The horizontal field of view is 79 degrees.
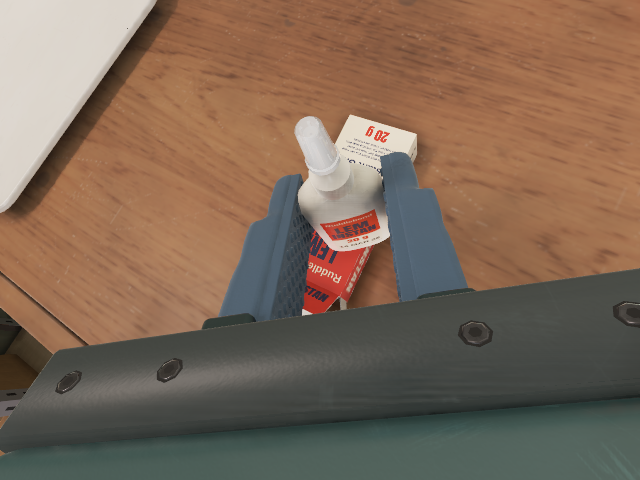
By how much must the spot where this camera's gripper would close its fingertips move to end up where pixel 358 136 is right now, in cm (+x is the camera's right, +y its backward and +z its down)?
(1.2, -6.7, -3.7)

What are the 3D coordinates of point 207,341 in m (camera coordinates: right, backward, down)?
(-0.020, -0.071, 0.018)

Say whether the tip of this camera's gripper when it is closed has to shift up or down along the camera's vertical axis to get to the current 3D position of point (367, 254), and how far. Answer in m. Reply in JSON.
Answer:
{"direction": "down", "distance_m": 0.028}

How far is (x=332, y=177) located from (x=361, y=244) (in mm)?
59

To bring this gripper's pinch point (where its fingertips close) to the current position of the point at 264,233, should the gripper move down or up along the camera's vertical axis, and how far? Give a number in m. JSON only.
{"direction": "down", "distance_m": 0.019}

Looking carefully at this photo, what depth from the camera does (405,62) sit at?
0.250 m

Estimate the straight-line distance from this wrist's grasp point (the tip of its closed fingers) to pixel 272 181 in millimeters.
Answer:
107

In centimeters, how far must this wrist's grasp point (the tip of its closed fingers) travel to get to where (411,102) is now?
11.9

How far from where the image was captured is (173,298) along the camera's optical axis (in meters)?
0.242

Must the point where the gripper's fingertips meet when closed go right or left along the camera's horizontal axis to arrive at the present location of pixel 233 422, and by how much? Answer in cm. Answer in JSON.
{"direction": "left", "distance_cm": 2.2}

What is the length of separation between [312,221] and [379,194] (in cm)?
2.5

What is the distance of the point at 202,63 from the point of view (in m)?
0.292

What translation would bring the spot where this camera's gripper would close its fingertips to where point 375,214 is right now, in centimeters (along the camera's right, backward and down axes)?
(1.0, 1.3, 1.1)

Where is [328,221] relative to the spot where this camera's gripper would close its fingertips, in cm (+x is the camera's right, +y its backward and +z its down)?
(-0.7, 1.6, 1.4)

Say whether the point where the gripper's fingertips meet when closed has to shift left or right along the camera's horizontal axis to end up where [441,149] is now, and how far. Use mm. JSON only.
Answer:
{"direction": "right", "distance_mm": 61}

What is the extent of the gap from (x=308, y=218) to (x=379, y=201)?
0.025 m

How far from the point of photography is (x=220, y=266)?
0.240 meters

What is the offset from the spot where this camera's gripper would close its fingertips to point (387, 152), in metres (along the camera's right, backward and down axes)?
(0.027, -0.060, -0.027)

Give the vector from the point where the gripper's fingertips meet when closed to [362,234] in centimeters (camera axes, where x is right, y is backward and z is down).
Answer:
(0.7, -0.3, 1.8)

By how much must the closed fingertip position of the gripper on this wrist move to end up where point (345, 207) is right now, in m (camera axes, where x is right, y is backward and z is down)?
(-0.002, 0.025, 0.010)
